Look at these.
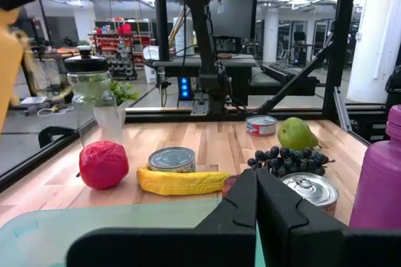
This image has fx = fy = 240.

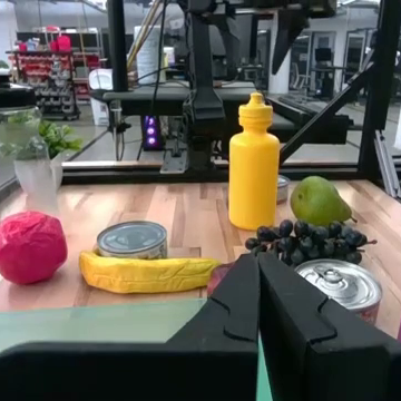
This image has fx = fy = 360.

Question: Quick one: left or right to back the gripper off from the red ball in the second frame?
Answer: Right.

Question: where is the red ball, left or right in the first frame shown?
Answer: Left.

